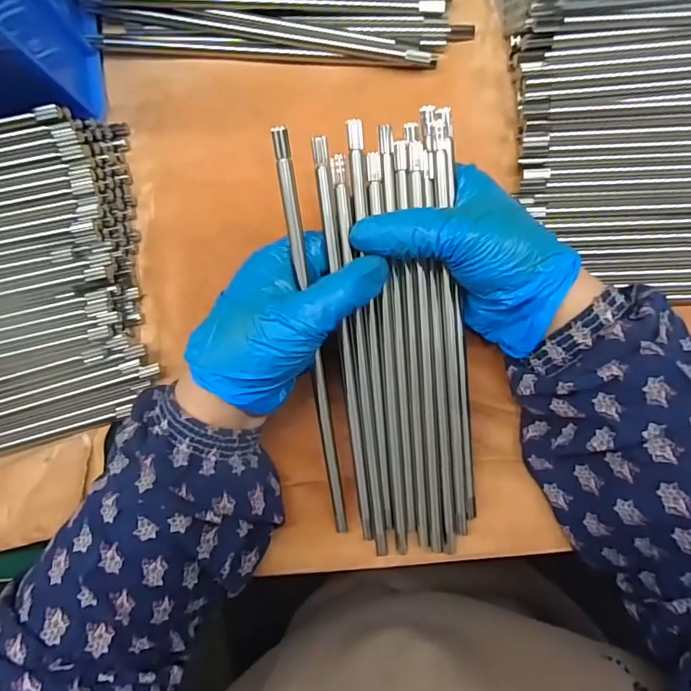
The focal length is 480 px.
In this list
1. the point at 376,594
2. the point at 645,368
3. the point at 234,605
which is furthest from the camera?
the point at 234,605

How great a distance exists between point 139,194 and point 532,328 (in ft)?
0.880

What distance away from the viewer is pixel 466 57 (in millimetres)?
320

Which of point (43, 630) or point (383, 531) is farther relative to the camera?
point (383, 531)

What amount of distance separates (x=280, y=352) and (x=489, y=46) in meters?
0.254

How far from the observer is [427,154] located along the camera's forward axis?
0.247 metres

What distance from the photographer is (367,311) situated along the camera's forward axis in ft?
0.873

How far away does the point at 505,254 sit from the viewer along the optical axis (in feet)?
0.768

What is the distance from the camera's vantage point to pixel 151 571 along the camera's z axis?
0.838ft

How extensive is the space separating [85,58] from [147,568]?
0.323m

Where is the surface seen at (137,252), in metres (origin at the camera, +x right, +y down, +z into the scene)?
(-0.141, -0.063, 0.330)

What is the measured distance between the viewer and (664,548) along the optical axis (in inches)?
10.06

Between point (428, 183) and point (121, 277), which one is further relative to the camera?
point (121, 277)

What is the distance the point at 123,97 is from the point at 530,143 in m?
0.274

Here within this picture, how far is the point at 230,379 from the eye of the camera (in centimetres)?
23.4

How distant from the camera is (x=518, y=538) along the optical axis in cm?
30.8

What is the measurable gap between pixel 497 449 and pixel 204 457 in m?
0.176

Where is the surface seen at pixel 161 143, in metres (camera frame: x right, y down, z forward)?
(-0.125, -0.137, 0.329)

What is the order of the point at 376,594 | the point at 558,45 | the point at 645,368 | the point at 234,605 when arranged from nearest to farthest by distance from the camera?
1. the point at 645,368
2. the point at 558,45
3. the point at 376,594
4. the point at 234,605

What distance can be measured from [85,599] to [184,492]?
0.079 metres

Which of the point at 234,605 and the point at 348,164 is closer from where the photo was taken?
the point at 348,164

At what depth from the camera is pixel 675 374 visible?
0.754 ft

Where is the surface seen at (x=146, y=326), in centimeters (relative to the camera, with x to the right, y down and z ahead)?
(-13.4, -1.3, 32.7)
